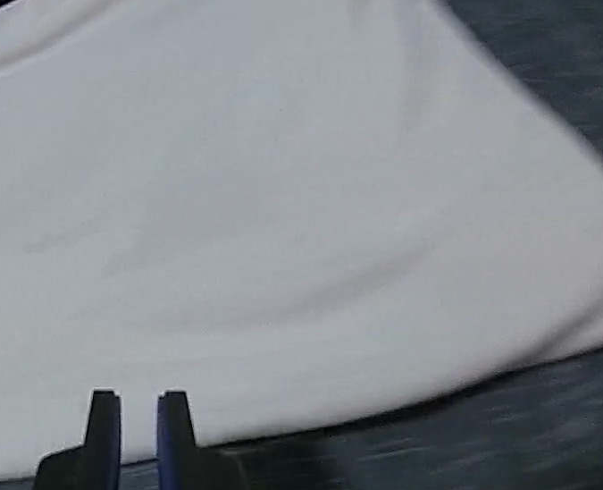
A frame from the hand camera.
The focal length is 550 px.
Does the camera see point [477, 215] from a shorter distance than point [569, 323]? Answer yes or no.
no

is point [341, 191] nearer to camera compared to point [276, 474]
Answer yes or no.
no

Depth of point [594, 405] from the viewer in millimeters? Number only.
138

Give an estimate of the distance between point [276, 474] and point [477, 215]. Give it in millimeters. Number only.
102

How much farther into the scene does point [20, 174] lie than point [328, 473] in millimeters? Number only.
105

